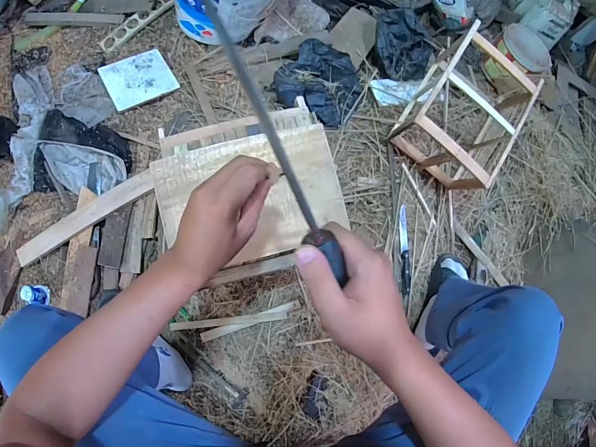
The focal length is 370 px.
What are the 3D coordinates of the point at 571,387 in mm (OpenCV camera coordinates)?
(776, 429, 730)

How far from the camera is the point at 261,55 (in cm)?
89.4

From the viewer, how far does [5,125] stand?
0.742 m

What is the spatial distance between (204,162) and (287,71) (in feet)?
1.488

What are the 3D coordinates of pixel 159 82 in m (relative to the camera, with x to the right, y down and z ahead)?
(-0.356, -0.380, 0.867)

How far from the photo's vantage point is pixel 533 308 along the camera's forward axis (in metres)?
0.364

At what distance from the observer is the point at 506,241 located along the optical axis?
0.923 metres

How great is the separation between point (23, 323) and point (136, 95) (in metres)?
0.673

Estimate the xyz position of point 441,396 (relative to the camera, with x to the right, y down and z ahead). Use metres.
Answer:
(0.135, 0.155, 0.290)

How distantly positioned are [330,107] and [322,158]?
1.269ft

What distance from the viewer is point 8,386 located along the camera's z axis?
0.937ft

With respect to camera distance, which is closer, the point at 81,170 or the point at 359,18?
the point at 81,170

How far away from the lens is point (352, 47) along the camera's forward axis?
36.41 inches

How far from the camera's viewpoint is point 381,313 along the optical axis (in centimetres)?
28.7

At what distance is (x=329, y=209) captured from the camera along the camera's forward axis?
0.575 m

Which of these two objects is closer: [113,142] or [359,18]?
[113,142]

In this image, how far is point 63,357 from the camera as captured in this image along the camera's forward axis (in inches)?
11.07

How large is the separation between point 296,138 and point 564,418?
1.281 m

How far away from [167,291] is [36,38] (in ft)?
3.455

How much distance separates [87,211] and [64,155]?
169 mm
